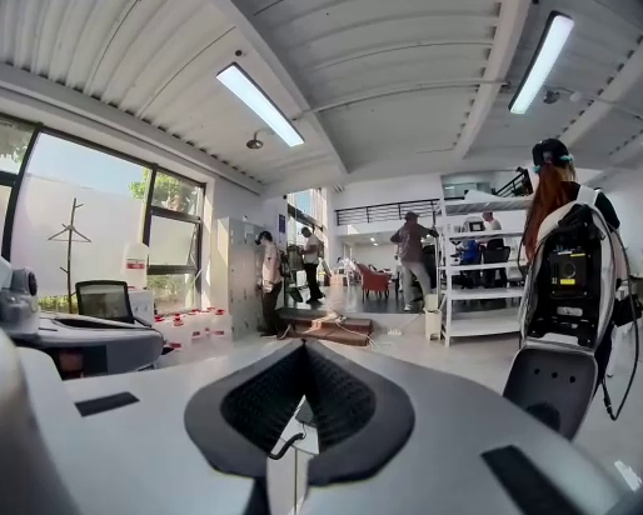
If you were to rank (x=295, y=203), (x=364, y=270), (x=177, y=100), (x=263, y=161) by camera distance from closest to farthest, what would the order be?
1. (x=177, y=100)
2. (x=263, y=161)
3. (x=364, y=270)
4. (x=295, y=203)

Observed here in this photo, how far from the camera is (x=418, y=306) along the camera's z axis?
318.1 centimetres

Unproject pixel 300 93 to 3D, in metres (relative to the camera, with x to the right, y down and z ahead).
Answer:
(-0.171, -1.539, 1.421)

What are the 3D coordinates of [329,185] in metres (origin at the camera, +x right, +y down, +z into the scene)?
(0.167, -1.386, 3.508)

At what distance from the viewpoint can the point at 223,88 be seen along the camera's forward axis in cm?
136.3

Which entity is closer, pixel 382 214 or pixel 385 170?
pixel 385 170

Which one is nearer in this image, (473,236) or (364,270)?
(473,236)

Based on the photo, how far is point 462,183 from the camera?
6627mm

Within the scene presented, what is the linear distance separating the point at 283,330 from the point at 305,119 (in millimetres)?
3106

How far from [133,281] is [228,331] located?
54.24 inches

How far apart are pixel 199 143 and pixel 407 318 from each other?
416.3 cm

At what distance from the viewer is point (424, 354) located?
6.714 feet

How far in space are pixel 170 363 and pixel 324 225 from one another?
19.380 ft

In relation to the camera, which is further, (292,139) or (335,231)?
(335,231)

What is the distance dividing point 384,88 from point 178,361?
145.97 inches

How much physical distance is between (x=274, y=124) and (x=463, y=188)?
8.237m

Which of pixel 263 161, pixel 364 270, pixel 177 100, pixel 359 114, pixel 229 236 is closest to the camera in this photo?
pixel 177 100

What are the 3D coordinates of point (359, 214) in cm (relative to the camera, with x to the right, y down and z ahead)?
(141.4, -158.3, 682.4)

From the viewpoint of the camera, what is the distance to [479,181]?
638.5 cm

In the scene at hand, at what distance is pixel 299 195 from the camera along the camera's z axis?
19.779 feet

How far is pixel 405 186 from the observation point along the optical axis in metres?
6.665

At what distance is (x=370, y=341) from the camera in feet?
8.317

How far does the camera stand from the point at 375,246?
7056 millimetres
